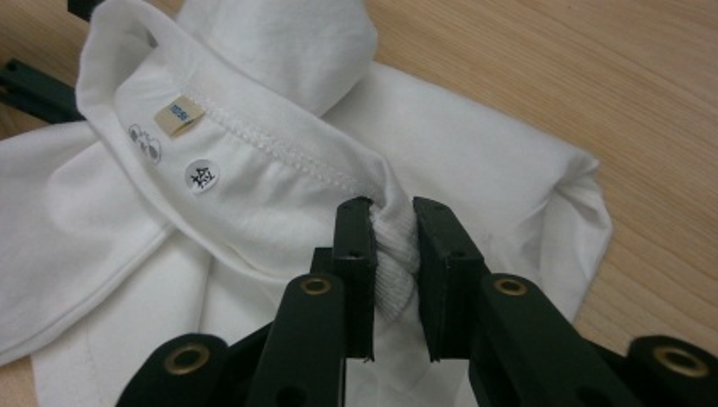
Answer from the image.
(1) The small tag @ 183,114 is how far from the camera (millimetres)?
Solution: 110 mm, roughly.
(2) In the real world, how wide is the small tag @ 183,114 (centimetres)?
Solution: That'd be about 1.2 cm.
